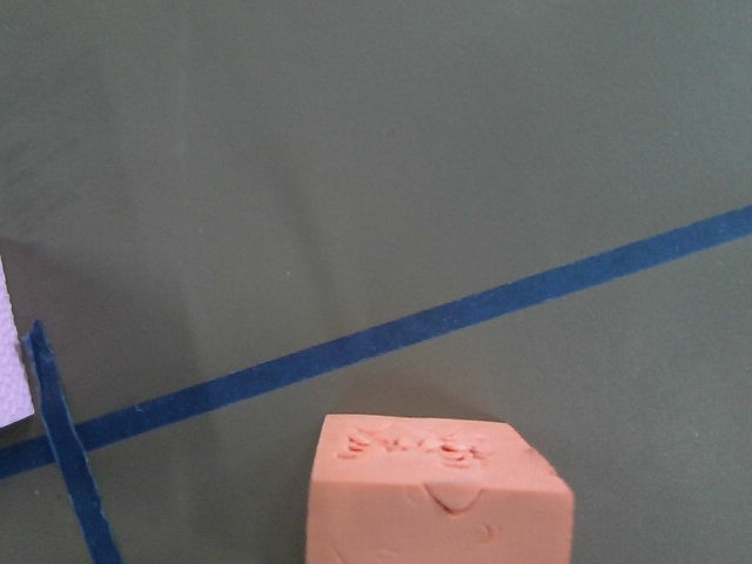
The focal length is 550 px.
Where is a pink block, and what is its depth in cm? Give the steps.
Pixel: (408, 490)
Edges: (310, 489), (569, 489)
Span in the image = 569 - 310 = 259 px
Physical span ≈ 6.0 cm
Depth = focal length · physical span / span in the image = 550 · 6.0 / 259 = 12.7 cm
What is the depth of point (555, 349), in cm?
18.5
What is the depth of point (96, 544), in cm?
18.1
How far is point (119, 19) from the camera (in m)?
0.18
